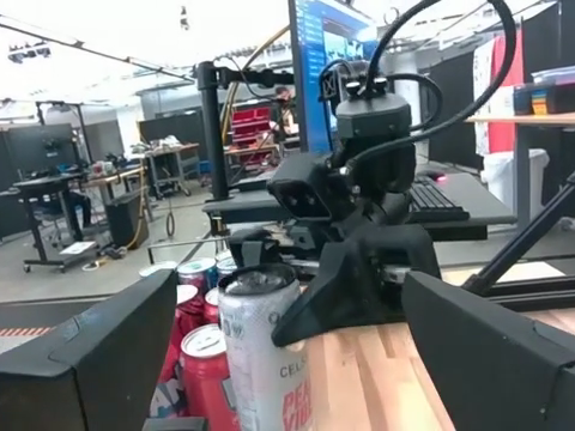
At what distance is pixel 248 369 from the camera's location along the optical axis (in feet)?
0.815

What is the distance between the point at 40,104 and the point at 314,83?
5361 millimetres

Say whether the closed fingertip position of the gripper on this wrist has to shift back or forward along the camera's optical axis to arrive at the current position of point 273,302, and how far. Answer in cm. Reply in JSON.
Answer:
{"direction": "forward", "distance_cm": 13.4}

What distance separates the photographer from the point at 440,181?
1.321 metres

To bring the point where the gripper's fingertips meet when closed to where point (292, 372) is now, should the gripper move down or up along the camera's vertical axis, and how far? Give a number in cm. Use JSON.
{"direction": "down", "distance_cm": 8.3}

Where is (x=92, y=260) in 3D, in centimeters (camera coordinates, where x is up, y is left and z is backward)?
(-48.8, 211.4, -403.7)

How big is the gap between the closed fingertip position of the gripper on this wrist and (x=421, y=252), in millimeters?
152

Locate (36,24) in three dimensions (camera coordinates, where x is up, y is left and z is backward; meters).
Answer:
(2.156, 2.826, -4.129)

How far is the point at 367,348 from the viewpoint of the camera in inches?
23.18

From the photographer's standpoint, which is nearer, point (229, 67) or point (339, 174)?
point (339, 174)

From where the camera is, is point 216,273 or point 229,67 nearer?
point 216,273

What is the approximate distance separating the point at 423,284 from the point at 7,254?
19.368ft

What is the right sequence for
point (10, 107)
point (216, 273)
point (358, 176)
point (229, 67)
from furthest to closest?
point (10, 107) → point (229, 67) → point (216, 273) → point (358, 176)

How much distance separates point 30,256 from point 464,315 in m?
5.386

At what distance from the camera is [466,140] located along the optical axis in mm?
5087

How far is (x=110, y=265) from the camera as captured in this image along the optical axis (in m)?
3.820

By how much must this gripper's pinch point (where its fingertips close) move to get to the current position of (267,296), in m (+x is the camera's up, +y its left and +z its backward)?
(-0.031, 0.014, -0.135)

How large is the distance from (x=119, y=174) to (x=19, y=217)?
1.876 meters

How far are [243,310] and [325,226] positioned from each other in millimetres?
97

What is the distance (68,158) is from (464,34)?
503.7cm

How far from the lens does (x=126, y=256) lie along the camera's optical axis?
402.3 centimetres

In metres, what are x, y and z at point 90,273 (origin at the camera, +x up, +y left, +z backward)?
(-0.572, 1.938, -3.652)

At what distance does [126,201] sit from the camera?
4.330m

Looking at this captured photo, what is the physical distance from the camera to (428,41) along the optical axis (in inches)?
207.56

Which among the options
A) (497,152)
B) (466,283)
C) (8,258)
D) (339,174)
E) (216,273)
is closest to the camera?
(339,174)

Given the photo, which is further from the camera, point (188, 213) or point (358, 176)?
point (188, 213)

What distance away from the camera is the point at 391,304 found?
26.9 centimetres
